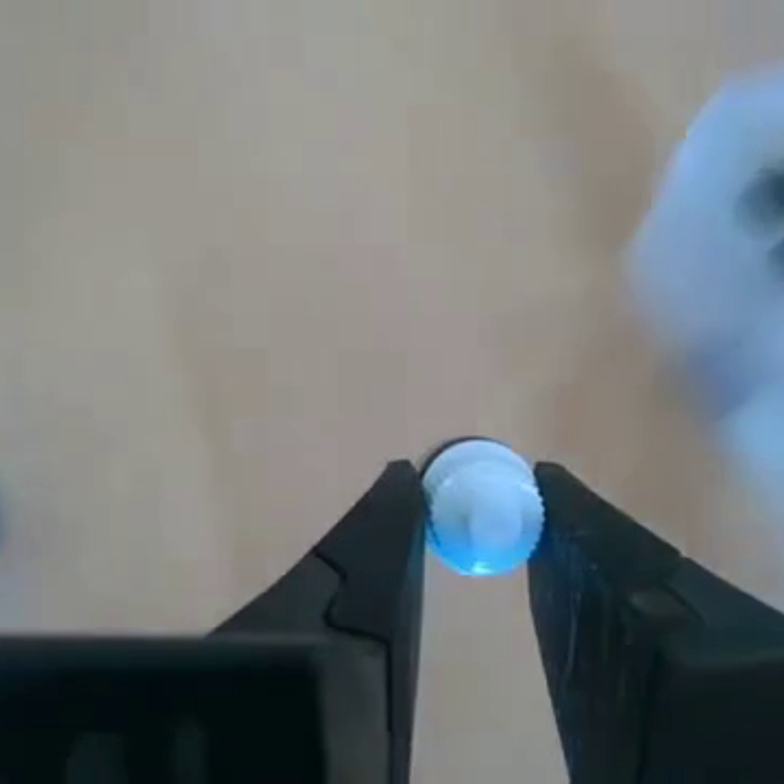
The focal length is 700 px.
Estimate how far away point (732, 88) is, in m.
0.275
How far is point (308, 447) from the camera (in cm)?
20.5
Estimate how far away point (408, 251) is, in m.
0.231
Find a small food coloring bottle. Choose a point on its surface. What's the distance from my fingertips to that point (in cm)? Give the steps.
Where the fingertips would meet: pixel (473, 509), depth ~ 10.9 cm
Small food coloring bottle: pixel (475, 512), depth ~ 9.0 cm
Ahead = object depth - fingertip depth = 9.0 - 10.9 = -1.9 cm
Right of the fingertips ~ -0.1 cm
Down from the fingertips ~ -0.3 cm
Total distance = sqrt(ahead**2 + right**2 + down**2) = sqrt((-1.9)**2 + (-0.1)**2 + (-0.3)**2) = 1.9 cm
